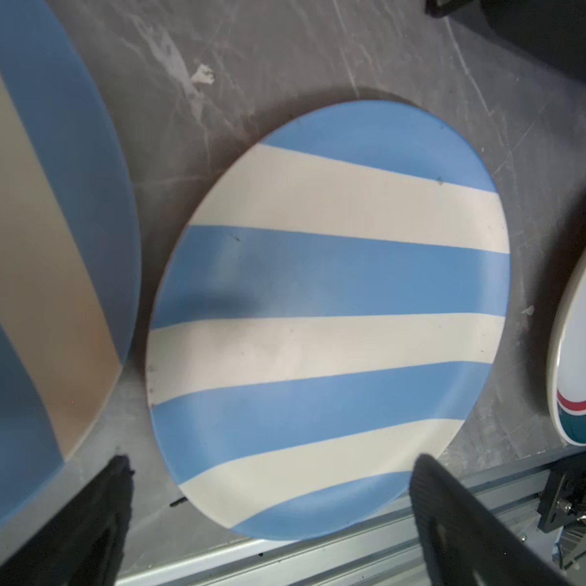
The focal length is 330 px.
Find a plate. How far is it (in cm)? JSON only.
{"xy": [336, 287], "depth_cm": 15.8}
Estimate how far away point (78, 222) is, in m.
0.105
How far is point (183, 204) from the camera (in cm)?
12.2
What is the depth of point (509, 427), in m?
0.255
